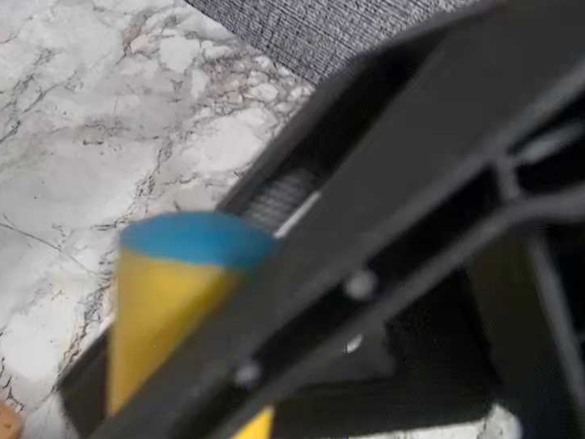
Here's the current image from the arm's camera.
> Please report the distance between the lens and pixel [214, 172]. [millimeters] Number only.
460
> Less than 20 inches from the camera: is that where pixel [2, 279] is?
Yep
